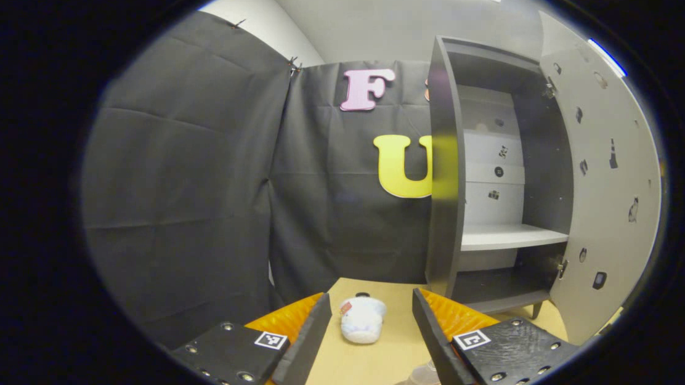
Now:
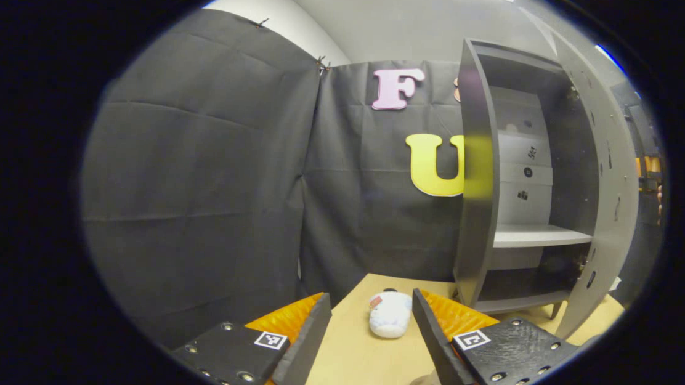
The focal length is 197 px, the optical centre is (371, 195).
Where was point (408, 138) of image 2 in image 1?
[376, 140]
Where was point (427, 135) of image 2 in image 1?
[395, 136]
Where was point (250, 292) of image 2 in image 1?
[224, 300]
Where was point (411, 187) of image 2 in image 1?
[379, 189]
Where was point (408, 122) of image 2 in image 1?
[377, 123]
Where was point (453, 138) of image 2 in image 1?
[421, 139]
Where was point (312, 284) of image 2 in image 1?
[285, 289]
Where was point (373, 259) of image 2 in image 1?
[343, 263]
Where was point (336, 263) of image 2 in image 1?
[306, 268]
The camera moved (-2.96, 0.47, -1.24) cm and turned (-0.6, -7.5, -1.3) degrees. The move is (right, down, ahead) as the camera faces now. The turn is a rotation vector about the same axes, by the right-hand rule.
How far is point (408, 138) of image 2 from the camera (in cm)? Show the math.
In image 1: (376, 140)
Lens distortion: too large to triangulate
Estimated depth: about 84.4 cm
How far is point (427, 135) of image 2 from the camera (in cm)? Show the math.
In image 1: (395, 136)
Lens distortion: too large to triangulate
Estimated depth: about 82.4 cm
